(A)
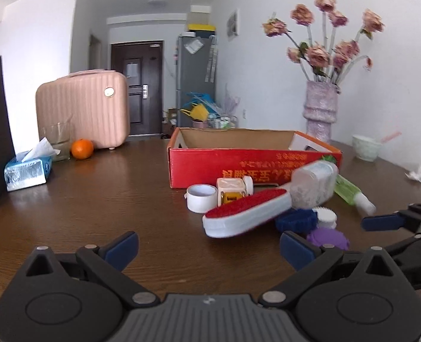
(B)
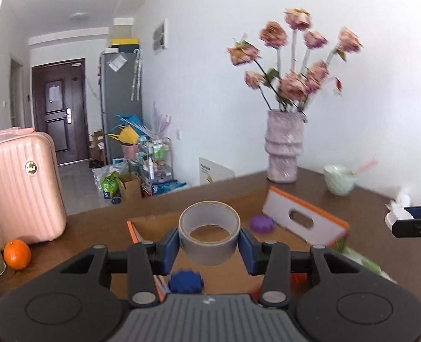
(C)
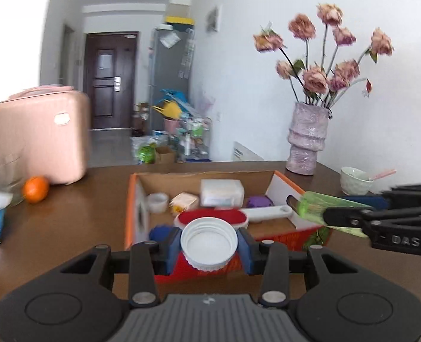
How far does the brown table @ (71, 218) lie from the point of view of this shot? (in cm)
37.4 cm
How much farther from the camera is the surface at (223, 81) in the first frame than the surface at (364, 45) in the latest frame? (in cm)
215.3 cm
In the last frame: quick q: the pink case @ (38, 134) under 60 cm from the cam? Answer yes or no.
yes
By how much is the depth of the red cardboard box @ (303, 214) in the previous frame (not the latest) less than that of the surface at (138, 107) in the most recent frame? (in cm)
373.7 cm
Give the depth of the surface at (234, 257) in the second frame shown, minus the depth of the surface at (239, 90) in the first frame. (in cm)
-182.6 cm
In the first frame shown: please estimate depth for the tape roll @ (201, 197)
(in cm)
29.4 cm
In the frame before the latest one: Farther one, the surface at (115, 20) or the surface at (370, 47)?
the surface at (115, 20)
